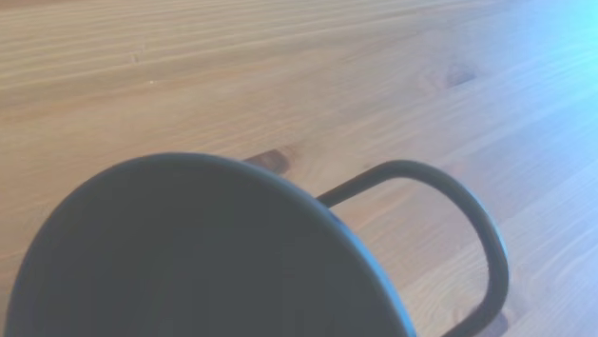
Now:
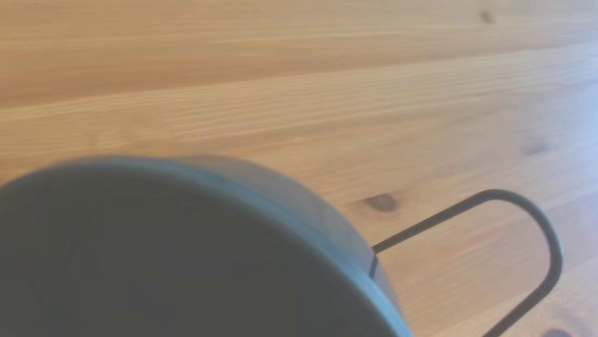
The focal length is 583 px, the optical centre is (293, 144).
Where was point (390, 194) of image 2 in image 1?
[279, 150]
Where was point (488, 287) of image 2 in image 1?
[401, 258]
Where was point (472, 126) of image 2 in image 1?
[389, 54]
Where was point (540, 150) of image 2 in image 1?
[468, 81]
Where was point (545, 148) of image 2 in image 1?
[474, 77]
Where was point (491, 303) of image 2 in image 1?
[403, 279]
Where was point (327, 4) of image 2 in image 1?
out of view
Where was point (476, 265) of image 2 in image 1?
[387, 232]
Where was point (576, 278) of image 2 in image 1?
[507, 235]
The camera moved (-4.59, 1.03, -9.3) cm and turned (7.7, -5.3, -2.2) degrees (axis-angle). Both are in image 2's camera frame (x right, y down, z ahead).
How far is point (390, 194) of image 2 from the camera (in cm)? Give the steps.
In image 1: (279, 150)
Lens distortion: small
With the camera's turn undone = (279, 150) rotated by (-7.7, 5.3, 2.2) degrees = (331, 230)
Shift in x = 331 - 390 = -59 px
Pixels from centre = 331 - 293 = 38 px
Depth = (focal length * move right - pixels from centre * move ahead) / shift = (583 * (-4.59) - 38 * (-9.3)) / (-59) = (-2675.97 - (-353.4)) / (-59) = -2322.57 / (-59) = 39.4 cm
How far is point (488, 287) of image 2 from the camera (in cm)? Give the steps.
In image 1: (401, 258)
Lens distortion: small
With the camera's turn undone = (401, 258) rotated by (-7.7, 5.3, 2.2) degrees = (457, 351)
Shift in y = 351 - 287 = 64 px
Pixels from centre = 351 - 144 = 207 px
Depth = (focal length * move down - pixels from centre * move ahead) / shift = (583 * 1.03 - 207 * (-9.3)) / 64 = (600.49 - (-1925.1)) / 64 = 2525.59 / 64 = 39.5 cm
